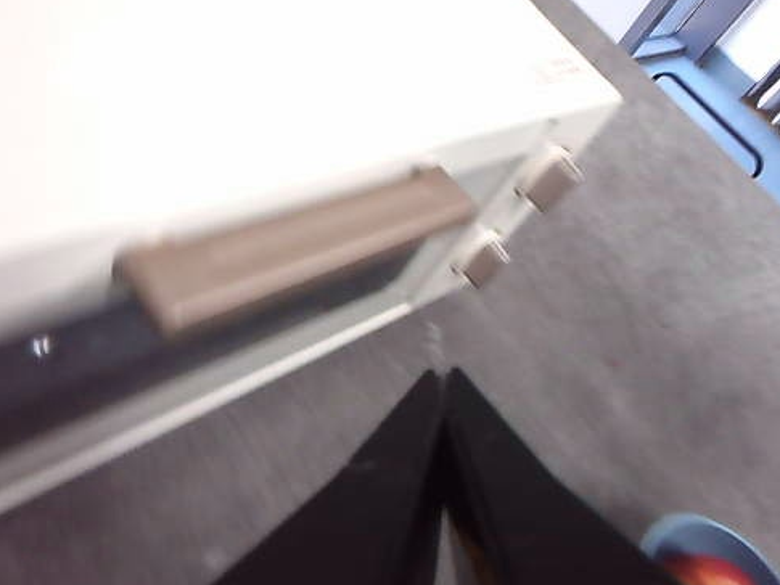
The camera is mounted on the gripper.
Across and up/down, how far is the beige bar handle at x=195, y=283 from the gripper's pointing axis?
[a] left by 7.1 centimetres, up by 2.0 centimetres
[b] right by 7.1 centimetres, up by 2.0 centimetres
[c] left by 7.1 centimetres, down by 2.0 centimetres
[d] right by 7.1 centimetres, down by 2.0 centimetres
c
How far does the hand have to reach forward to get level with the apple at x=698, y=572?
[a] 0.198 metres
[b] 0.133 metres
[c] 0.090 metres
a
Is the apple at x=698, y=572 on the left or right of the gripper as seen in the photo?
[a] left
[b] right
b
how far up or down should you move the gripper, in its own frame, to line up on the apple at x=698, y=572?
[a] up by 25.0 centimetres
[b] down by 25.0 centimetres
b
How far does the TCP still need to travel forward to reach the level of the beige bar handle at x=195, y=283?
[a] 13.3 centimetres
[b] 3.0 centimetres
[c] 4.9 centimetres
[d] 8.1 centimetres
d
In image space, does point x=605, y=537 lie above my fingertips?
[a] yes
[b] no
b
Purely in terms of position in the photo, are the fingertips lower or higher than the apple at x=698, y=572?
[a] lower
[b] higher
b
